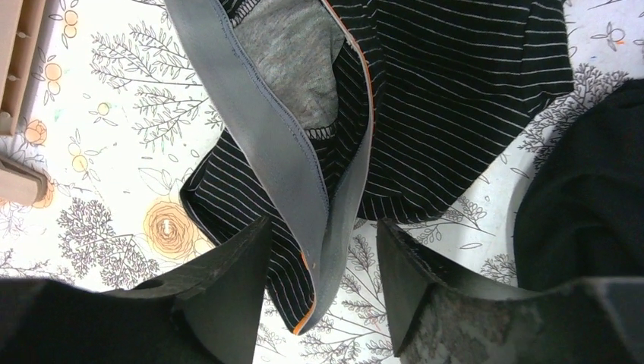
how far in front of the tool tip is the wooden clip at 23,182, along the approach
5.9 centimetres
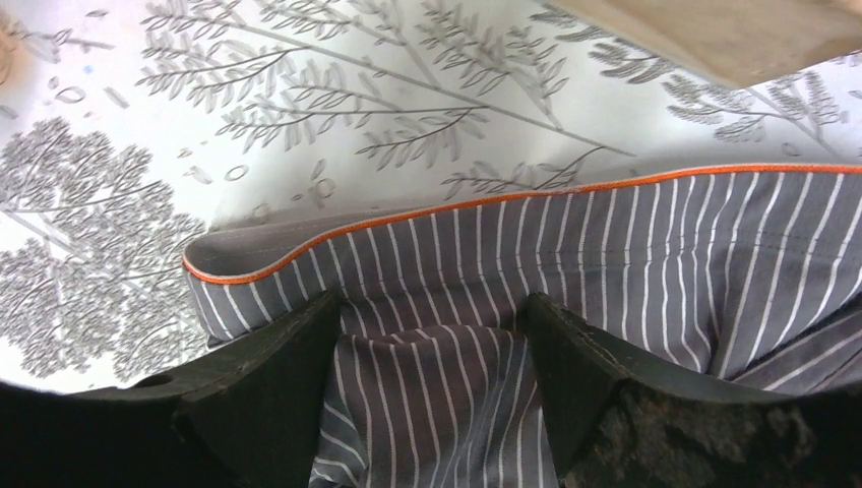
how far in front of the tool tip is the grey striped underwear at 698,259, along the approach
1.0 centimetres
